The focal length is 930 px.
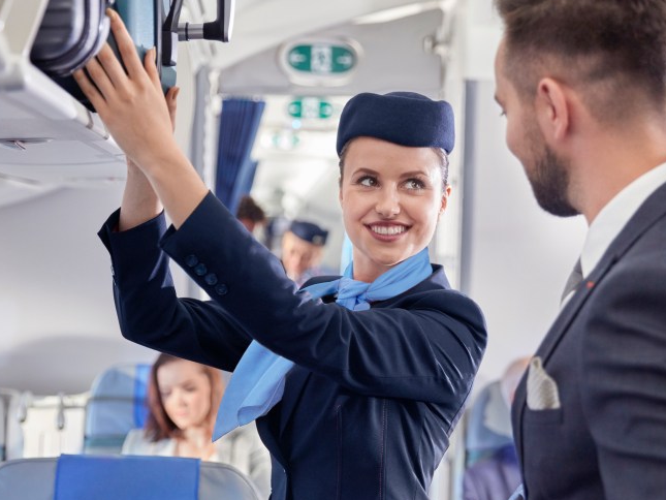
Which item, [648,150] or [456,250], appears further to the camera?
[456,250]

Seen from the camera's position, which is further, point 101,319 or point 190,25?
point 101,319

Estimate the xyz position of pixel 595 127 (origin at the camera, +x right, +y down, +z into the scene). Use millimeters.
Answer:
(304, -142, 1066)

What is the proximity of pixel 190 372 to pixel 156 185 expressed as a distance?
2819mm

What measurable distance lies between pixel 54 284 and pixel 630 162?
13.2ft

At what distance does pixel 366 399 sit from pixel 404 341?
6.2 inches

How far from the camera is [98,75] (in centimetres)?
125

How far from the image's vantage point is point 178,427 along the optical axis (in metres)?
4.07

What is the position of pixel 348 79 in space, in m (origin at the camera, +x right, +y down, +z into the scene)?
(0.10, -1.05, 5.75)

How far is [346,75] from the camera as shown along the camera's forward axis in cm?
575

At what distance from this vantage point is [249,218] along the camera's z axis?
601 centimetres

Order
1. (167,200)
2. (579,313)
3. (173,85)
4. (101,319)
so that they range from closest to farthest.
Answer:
1. (579,313)
2. (167,200)
3. (173,85)
4. (101,319)

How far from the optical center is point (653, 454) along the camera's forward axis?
2.83 feet

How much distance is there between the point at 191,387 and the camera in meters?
4.02

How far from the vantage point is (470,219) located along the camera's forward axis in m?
5.38

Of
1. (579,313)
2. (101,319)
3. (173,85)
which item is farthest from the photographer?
(101,319)

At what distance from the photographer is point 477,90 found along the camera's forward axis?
5.31 meters

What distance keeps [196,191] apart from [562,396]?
56 centimetres

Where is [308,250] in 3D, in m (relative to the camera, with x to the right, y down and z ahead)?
(-0.16, 0.00, 6.06)

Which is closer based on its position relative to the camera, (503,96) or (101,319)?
(503,96)

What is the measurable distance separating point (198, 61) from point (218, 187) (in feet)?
13.0

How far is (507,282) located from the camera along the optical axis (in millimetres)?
5339

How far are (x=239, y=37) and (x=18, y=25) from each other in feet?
14.5
